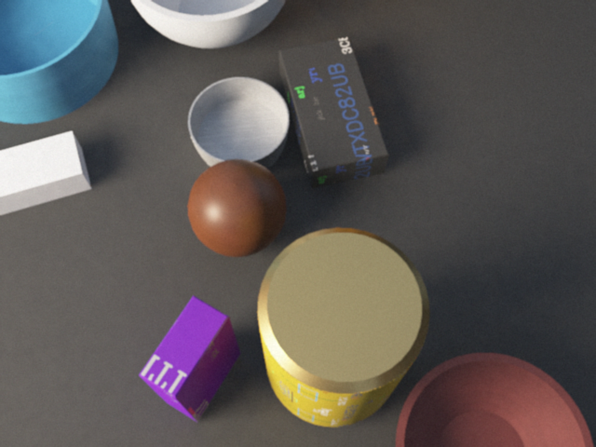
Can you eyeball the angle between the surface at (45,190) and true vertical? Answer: Approx. 0 deg
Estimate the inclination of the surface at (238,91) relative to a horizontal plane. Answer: Approx. 82 deg
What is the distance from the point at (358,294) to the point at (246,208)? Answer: Approx. 10 centimeters
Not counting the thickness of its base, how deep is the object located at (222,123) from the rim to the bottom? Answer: Approx. 2 centimeters
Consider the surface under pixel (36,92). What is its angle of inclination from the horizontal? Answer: Approx. 88 deg
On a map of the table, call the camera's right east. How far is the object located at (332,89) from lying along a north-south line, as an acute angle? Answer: Approx. 14 deg
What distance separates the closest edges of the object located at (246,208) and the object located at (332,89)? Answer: Approx. 2 centimeters
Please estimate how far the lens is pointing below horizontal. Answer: Approx. 66 deg
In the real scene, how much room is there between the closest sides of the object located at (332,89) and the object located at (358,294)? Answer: Approx. 7 centimeters
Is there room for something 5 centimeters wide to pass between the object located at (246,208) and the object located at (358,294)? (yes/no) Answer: No
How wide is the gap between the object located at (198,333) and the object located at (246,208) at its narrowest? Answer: Approx. 4 centimeters
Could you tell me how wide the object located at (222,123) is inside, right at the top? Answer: Approx. 6 centimeters
